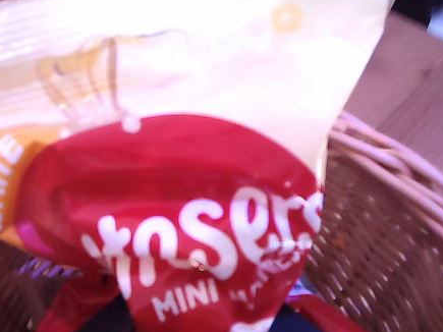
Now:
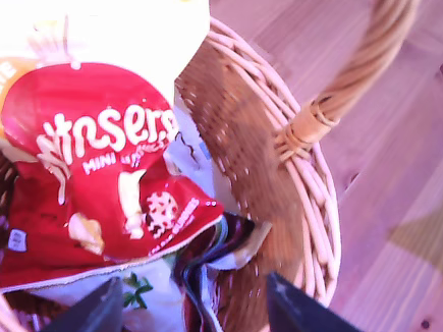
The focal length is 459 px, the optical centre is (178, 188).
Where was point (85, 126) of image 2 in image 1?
[155, 236]
